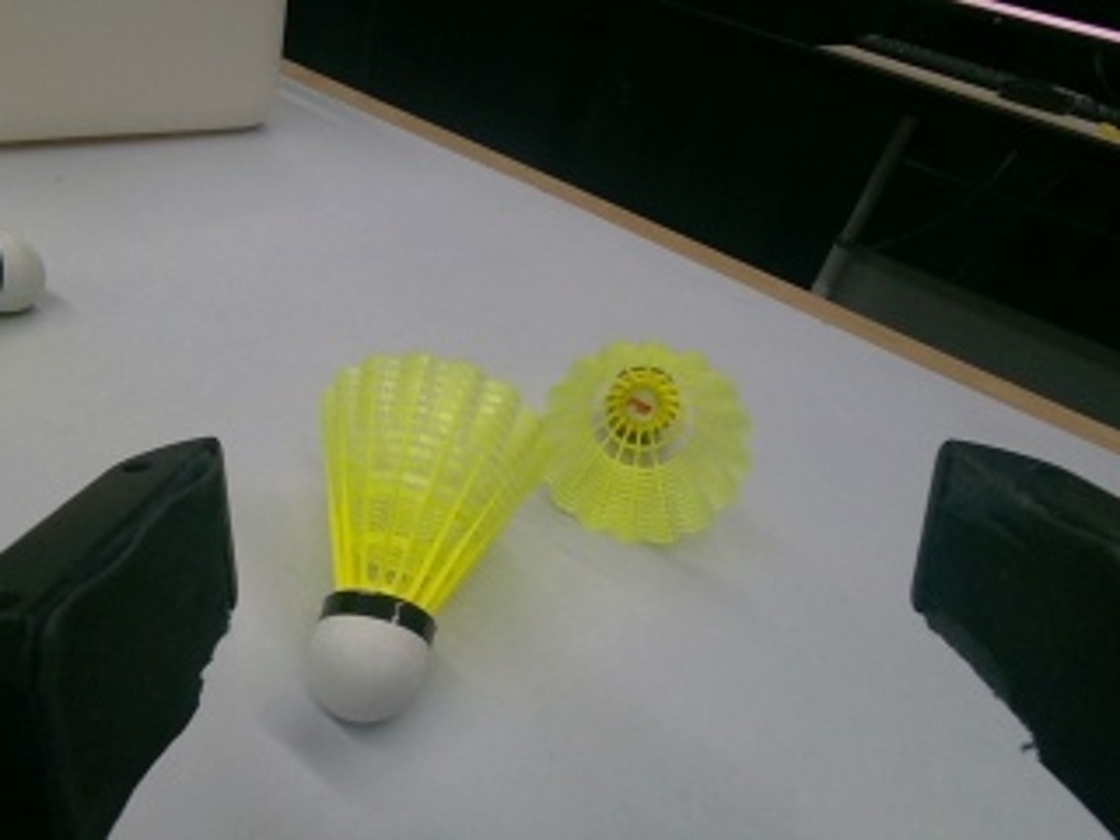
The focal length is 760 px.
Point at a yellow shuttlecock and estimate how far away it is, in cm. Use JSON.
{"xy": [428, 425], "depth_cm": 18.9}
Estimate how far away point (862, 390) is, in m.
0.376
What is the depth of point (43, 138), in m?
0.380
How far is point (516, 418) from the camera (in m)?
0.195
